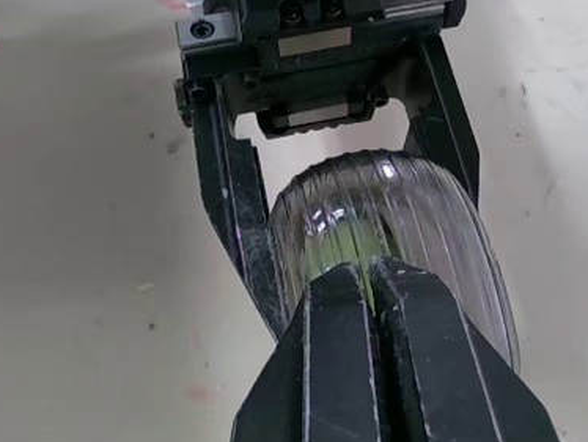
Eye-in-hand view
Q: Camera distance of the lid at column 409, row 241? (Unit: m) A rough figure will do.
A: about 0.12 m
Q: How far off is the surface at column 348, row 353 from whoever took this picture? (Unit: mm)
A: about 67 mm
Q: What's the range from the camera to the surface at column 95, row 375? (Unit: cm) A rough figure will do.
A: about 20 cm
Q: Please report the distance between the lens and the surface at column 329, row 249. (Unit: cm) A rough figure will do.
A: about 12 cm
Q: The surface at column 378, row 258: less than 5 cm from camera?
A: no
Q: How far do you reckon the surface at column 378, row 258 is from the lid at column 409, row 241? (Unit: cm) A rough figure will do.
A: about 2 cm
